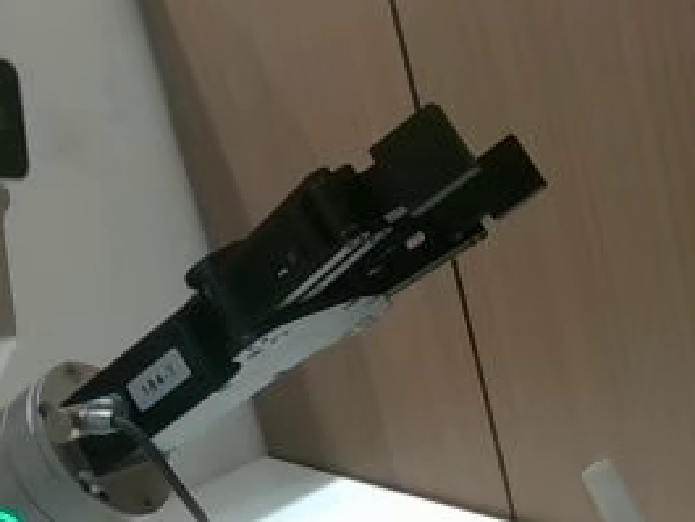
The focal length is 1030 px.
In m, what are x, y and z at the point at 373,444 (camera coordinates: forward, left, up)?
(0.866, -0.022, -0.156)

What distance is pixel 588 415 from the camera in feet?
2.122

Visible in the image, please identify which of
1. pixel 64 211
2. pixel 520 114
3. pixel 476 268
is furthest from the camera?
pixel 64 211

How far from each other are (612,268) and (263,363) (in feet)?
1.149

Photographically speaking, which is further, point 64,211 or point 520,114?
point 64,211

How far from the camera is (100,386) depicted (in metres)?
0.297

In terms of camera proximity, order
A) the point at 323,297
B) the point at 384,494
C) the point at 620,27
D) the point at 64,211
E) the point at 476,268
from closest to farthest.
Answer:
the point at 323,297 → the point at 620,27 → the point at 476,268 → the point at 384,494 → the point at 64,211

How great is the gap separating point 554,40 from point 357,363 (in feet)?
1.148

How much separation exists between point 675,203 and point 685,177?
0.016 m

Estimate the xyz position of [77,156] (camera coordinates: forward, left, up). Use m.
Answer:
(0.923, 0.241, 0.092)

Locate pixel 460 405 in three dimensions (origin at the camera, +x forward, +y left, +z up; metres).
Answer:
(0.752, -0.081, -0.106)

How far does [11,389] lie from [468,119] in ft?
1.554

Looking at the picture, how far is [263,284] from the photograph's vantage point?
0.833 feet

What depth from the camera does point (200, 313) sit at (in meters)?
0.279

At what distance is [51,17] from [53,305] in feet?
0.820

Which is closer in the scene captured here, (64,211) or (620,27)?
(620,27)

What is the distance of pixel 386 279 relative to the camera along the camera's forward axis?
0.310 m

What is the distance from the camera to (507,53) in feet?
2.022

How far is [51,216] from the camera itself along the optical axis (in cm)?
90.8

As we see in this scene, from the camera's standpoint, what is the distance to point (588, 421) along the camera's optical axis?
64.8 centimetres

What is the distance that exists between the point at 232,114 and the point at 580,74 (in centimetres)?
38.8

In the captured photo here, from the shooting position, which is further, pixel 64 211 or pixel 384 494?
pixel 64 211

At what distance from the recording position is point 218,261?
0.846ft
